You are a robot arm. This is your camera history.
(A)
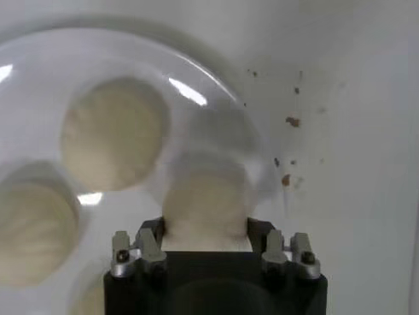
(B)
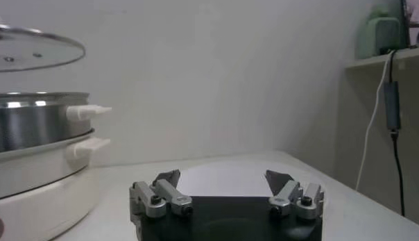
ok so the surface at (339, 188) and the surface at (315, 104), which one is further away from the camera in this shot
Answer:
surface at (315, 104)
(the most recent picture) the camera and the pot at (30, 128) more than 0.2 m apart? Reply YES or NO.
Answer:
YES.
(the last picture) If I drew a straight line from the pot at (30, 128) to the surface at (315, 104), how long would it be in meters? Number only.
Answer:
0.787
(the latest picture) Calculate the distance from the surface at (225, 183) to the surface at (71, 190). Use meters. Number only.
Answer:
0.304
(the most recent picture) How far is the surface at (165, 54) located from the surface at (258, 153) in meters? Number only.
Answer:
0.439
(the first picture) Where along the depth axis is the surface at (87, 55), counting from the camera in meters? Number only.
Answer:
0.231
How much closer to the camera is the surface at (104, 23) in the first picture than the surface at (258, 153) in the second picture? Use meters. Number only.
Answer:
0.514
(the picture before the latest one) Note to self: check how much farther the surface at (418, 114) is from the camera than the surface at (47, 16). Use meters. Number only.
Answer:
0.088
